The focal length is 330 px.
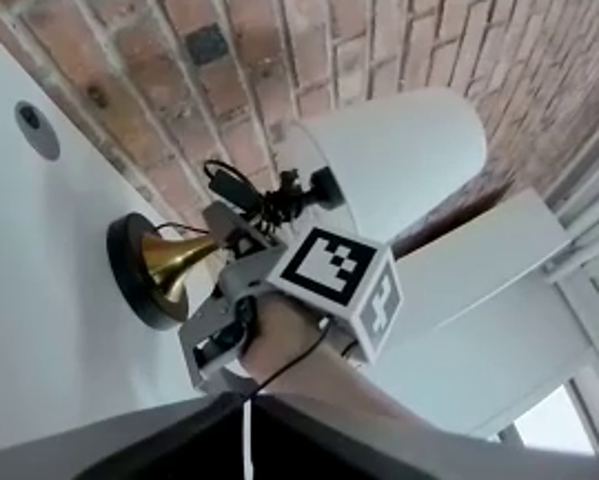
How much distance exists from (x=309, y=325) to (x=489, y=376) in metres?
2.545

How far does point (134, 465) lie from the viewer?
0.060 m

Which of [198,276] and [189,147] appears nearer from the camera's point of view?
[189,147]

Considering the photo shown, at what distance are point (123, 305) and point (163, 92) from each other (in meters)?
0.240

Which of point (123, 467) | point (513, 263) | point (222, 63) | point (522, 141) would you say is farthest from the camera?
point (513, 263)

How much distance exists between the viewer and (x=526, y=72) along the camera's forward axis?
2.150ft

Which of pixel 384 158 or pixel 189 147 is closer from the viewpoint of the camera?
pixel 384 158

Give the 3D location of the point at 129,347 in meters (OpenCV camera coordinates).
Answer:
(-0.142, 0.093, 0.255)

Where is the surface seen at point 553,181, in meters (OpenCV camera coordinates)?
(1.519, -0.338, 1.783)

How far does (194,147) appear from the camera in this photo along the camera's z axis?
43.2 centimetres

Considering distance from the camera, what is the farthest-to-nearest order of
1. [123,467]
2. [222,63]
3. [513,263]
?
1. [513,263]
2. [222,63]
3. [123,467]

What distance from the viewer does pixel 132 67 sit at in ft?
0.973

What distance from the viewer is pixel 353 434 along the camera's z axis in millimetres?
82

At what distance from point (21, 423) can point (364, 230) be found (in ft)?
0.926

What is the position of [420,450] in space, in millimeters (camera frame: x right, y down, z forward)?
(30, 50, 72)

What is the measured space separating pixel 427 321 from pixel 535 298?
1879 millimetres

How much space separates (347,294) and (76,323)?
0.186 metres

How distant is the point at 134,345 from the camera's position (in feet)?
0.869

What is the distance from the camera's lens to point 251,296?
23.6cm

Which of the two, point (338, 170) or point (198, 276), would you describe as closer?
point (338, 170)

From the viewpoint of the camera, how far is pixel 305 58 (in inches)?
15.54

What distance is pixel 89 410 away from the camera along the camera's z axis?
17.3 cm

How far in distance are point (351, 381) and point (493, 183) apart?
1.247 meters
